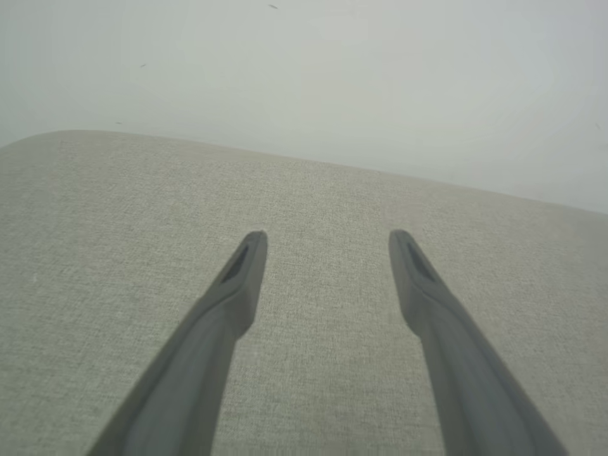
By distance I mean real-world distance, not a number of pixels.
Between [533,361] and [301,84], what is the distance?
1.581 feet

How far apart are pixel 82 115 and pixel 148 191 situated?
15.98 inches

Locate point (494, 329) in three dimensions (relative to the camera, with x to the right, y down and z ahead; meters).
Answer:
(0.141, 0.076, 0.217)

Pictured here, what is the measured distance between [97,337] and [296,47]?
1.509ft

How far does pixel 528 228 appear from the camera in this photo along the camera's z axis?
0.34 m

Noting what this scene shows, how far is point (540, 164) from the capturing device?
54.4 centimetres

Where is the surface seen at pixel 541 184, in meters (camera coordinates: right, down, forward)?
(0.477, -0.087, 0.567)

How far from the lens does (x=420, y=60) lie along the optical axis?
464 millimetres

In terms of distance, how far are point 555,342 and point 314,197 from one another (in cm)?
24.6

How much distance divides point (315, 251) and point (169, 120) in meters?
0.45

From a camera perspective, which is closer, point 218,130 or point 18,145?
point 18,145

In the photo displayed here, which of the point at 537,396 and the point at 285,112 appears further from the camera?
the point at 285,112

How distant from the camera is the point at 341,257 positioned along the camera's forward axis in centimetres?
26.0

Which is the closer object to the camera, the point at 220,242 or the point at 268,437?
the point at 268,437

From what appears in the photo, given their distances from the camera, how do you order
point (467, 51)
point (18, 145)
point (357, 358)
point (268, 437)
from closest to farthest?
point (268, 437) → point (357, 358) → point (18, 145) → point (467, 51)

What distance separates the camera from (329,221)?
0.977 feet

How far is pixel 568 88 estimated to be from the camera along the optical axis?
0.46 meters

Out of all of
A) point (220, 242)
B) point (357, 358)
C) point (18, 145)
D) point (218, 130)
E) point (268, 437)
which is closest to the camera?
point (268, 437)

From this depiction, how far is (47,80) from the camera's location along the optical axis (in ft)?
1.80

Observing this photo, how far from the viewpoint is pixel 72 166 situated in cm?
33.9

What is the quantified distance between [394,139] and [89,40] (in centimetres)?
52.2

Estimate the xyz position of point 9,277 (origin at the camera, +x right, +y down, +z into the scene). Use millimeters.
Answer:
(-195, 33, 219)

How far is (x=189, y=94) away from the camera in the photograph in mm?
538
